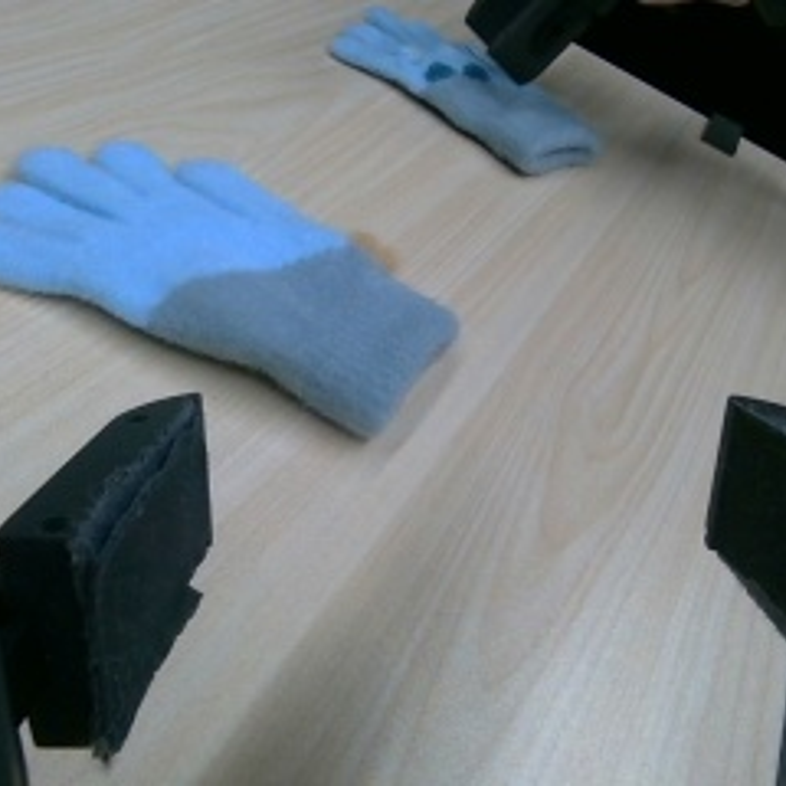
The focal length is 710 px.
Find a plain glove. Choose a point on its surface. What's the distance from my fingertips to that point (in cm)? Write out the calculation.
Where the fingertips would meet: at (460, 440), depth ≈ 11.4 cm
Plain glove: at (198, 273), depth ≈ 19.4 cm
Forward = object depth - fingertip depth = 19.4 - 11.4 = 8.0 cm
Right of the fingertips ≈ -6.5 cm
Down from the fingertips ≈ -4.0 cm
Straight-line distance = √(forward² + right² + down²) = √(8.0² + (-6.5)² + (-4.0)²) = 11.1 cm
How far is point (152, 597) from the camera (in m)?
0.08
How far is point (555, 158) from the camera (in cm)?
31.9
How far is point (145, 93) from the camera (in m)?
0.26
